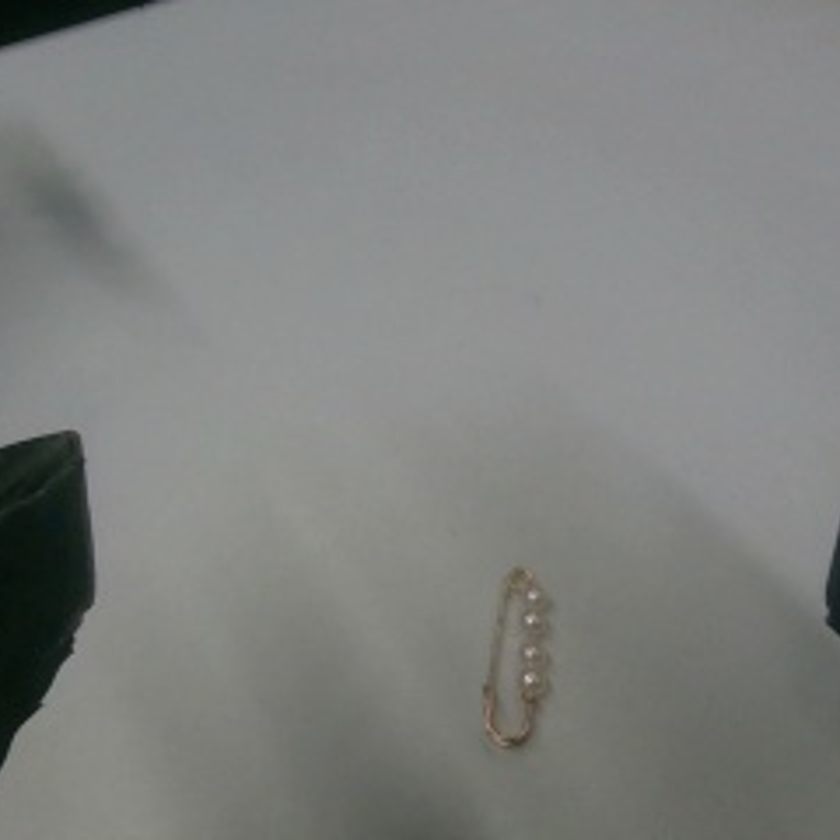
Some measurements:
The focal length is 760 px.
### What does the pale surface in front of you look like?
It looks plain and smooth, with soft shadows across it.

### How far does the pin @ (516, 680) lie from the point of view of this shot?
15.3 cm

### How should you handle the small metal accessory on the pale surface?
Gently, avoiding any sharp point.

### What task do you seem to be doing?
Possibly reaching to pick up a small accessory.

